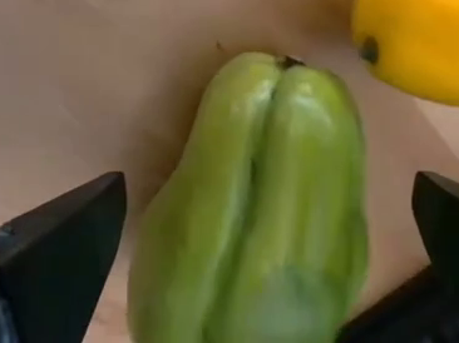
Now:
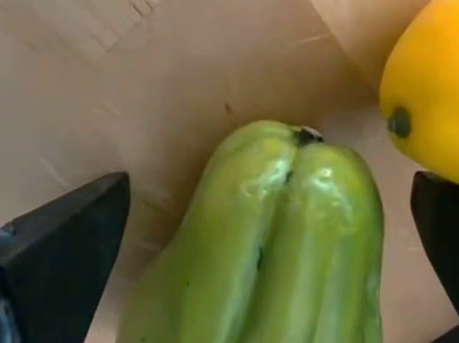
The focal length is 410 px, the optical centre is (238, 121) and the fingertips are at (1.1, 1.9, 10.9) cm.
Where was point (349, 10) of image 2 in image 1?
out of view
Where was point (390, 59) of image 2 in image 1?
out of view
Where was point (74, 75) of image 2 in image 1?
[78, 21]
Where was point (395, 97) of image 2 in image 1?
[366, 27]
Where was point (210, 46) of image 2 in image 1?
out of view
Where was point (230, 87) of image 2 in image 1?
[219, 26]
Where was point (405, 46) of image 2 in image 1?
out of view
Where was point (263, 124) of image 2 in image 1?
[250, 54]
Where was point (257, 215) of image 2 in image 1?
[248, 130]
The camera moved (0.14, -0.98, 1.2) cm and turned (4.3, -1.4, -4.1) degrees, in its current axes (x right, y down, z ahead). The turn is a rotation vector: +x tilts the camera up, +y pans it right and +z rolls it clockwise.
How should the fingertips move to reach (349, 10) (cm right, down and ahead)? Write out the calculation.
Same point in image 1: out of view, so can't triangulate
Depth by eye ≈ 10.2 cm
Right of the camera = (x - centre x) × depth / focal length = (349 - 238) × 10.2 / 410 = 2.8 cm
Down from the camera = (y - centre y) × depth / focal length = (10 - 121) × 10.2 / 410 = -2.8 cm
From the fingertips = (right, down, depth) - fingertips = (2.8, -2.8, 10.2) - (1.1, 1.9, 10.9) = (1.7, -4.7, -0.7) cm
If I closed now, would that point be between the fingertips? no
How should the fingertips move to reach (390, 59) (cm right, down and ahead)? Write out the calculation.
Same point in image 1: out of view, so can't triangulate
Depth by eye ≈ 9.5 cm
Right of the camera = (x - centre x) × depth / focal length = (390 - 238) × 9.5 / 410 = 3.5 cm
Down from the camera = (y - centre y) × depth / focal length = (59 - 121) × 9.5 / 410 = -1.4 cm
From the fingertips = (right, down, depth) - fingertips = (3.5, -1.4, 9.5) - (1.1, 1.9, 10.9) = (2.4, -3.3, -1.4) cm
If I closed now, would that point be between the fingertips? no
